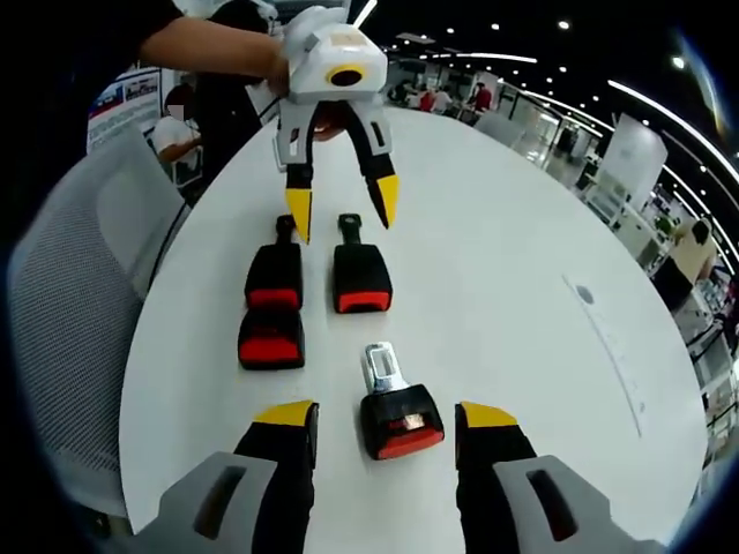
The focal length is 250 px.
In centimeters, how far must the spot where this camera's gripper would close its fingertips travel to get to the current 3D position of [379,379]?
4.8

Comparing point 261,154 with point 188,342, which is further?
point 261,154

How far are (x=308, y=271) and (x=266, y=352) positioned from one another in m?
0.111

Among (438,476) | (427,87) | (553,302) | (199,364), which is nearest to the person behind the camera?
(438,476)

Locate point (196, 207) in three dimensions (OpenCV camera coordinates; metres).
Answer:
(-0.304, -0.134, 0.314)

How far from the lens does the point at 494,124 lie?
1195 millimetres

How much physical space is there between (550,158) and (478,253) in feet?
16.777

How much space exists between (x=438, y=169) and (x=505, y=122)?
45.85 inches

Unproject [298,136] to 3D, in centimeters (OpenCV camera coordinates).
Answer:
(-6.6, -12.5, 16.9)

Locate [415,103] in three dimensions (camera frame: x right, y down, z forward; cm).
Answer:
(73.5, -361.8, 380.6)

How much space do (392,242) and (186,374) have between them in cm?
26.6

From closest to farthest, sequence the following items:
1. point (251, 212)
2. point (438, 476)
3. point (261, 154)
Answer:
point (438, 476) < point (251, 212) < point (261, 154)

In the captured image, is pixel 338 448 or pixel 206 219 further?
pixel 206 219

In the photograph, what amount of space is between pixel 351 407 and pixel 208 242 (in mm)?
266

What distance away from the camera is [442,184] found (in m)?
0.454

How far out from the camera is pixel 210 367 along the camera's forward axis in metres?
0.163

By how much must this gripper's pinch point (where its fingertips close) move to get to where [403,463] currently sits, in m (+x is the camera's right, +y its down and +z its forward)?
(0.014, 0.064, 0.016)

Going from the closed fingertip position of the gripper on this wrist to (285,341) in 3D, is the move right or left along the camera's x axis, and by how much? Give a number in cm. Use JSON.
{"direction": "left", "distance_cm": 6.9}

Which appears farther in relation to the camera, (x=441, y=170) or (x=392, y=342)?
(x=441, y=170)

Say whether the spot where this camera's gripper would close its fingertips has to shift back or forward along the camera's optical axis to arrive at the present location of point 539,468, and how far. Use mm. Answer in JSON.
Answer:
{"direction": "back", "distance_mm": 81}

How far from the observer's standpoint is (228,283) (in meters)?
0.223

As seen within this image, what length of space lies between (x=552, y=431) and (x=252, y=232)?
40.7cm

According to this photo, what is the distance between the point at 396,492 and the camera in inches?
4.93

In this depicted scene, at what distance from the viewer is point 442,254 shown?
11.74 inches

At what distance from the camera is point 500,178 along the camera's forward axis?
1.864 feet

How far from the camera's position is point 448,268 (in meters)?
0.283

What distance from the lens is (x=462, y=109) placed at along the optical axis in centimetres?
341.8
